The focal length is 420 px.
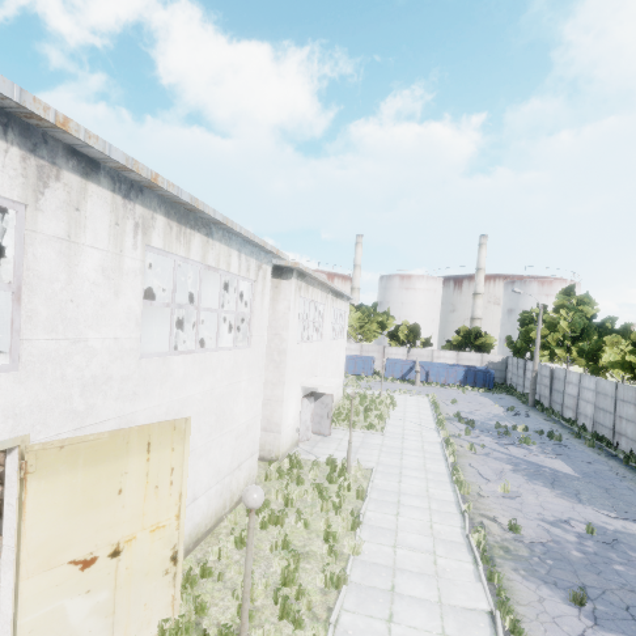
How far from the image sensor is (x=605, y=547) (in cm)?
1221

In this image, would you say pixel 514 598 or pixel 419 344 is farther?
pixel 419 344

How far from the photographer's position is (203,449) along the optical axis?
10.1 m

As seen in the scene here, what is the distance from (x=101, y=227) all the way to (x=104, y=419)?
308 centimetres

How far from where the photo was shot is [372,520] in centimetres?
1249

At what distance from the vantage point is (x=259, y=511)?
39.2ft

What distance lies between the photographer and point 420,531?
12.0 metres

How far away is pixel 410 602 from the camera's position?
8746mm

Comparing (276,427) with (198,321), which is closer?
(198,321)

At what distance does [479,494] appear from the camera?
50.2ft

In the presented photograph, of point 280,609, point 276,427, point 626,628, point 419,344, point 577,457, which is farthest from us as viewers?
point 419,344

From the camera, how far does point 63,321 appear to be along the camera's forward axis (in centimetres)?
570

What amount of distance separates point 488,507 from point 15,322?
48.8 ft

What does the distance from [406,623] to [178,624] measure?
440cm

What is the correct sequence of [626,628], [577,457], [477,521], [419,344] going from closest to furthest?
[626,628] → [477,521] → [577,457] → [419,344]

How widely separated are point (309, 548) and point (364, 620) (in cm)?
271

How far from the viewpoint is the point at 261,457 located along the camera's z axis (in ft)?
55.3

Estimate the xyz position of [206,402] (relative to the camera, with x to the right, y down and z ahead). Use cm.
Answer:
(-280, 211, 1011)

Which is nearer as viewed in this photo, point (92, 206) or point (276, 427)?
point (92, 206)

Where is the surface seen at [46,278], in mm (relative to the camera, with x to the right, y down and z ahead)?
(-3631, -522, 5404)

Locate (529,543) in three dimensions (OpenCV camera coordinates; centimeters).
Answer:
(599, 648, 1198)

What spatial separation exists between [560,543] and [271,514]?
8.39 meters

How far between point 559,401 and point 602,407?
792cm
